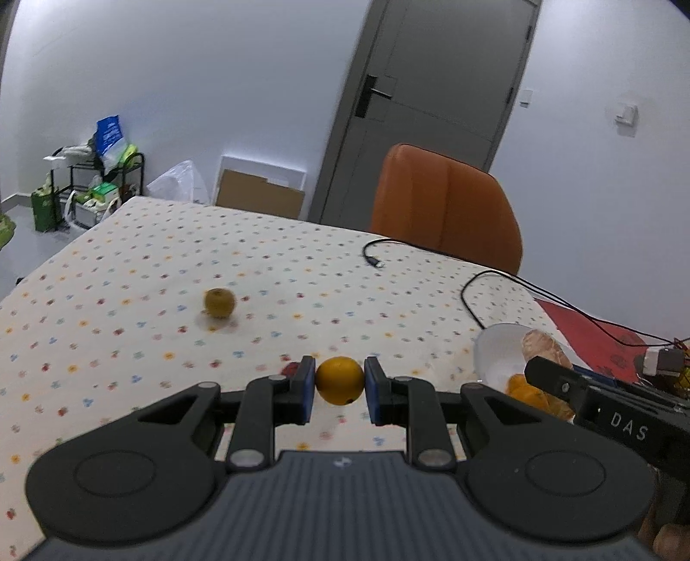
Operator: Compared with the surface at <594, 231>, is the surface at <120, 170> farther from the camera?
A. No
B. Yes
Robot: B
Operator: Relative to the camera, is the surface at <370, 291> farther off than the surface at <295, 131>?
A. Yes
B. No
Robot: B
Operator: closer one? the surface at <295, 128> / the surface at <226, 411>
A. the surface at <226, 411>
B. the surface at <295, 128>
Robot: A
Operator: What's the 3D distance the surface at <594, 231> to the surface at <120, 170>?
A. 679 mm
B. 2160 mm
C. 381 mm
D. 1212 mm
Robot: B
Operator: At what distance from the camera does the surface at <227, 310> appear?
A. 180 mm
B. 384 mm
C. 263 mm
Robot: C
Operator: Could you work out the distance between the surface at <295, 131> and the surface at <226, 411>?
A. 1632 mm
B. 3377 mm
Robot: A
